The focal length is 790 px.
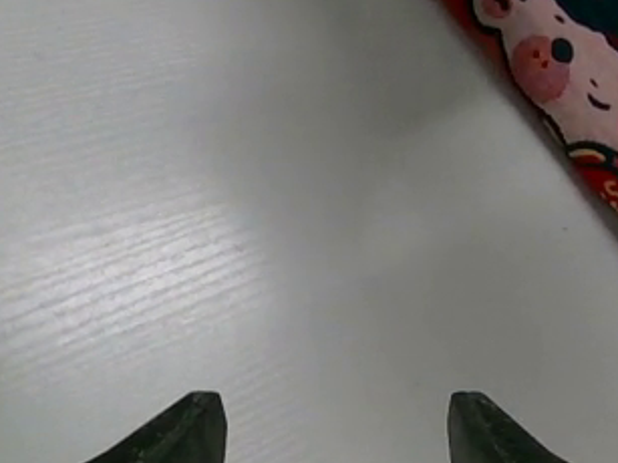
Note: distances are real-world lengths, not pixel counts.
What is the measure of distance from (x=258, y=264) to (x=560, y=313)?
14.9cm

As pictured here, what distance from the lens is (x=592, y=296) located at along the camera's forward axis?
380 millimetres

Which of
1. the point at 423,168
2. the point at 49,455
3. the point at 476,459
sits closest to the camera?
the point at 476,459

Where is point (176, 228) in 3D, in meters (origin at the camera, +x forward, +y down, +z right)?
(0.329, -0.001, -0.054)

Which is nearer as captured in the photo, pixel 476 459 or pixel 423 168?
pixel 476 459

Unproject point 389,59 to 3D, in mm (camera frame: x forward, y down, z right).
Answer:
(394, -83, 40)

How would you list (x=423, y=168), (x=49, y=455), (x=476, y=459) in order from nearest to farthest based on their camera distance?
(x=476, y=459), (x=49, y=455), (x=423, y=168)

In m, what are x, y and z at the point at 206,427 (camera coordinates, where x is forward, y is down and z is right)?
(0.133, 0.033, -0.017)

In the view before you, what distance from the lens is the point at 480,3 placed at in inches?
15.73

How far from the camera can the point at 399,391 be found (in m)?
0.33

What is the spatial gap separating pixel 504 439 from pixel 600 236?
31.2 centimetres

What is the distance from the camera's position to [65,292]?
0.31m

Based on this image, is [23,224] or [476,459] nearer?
[476,459]

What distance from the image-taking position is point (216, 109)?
35.5cm

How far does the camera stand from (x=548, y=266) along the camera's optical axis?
37.8cm

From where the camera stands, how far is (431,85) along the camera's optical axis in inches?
15.59

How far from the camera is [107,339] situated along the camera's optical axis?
1.000 ft

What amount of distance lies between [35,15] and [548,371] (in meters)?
0.27

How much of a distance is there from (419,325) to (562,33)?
0.561 feet

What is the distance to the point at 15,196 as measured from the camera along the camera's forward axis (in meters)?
0.32

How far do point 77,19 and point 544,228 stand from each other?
234 millimetres

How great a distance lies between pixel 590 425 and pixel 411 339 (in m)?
0.10
